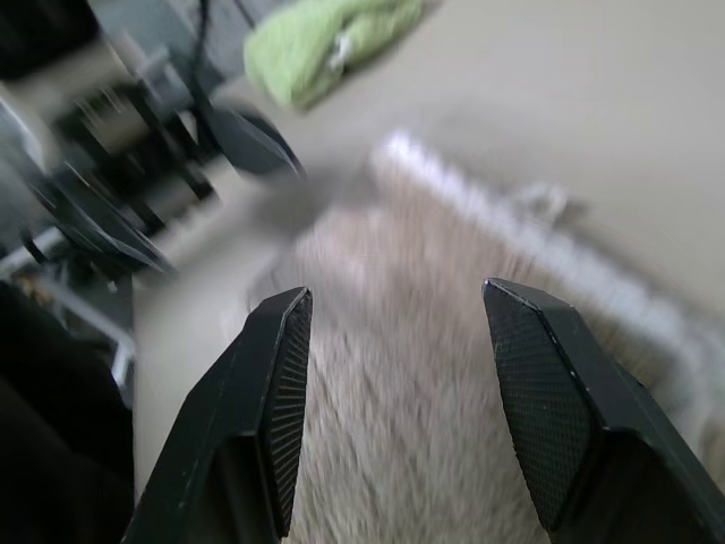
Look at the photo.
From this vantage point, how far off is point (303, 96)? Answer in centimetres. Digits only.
38.1
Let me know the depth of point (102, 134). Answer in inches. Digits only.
6.7
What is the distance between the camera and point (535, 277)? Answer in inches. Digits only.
5.5
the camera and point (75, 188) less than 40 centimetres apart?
Yes.
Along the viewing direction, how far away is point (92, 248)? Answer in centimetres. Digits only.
17.5
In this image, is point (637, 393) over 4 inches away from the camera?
No.
